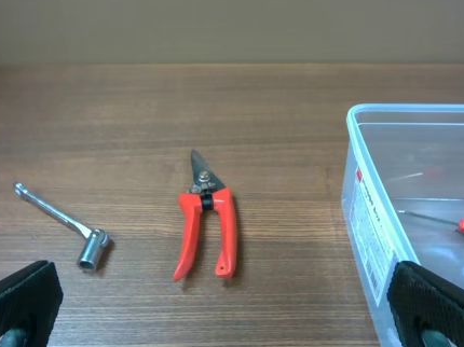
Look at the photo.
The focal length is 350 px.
1. How far laterally do the gripper fingers have to travel to be aligned with the container @ column 453, row 163?
(A) right by 201 millimeters
(B) left by 201 millimeters
(A)
2. Tell me if the red pliers @ column 208, row 196 is further right than the fingers.
(A) No
(B) Yes
(A)
3. The printed label @ column 376, row 251, left of the hand or right of it?
(A) left
(B) right
(B)
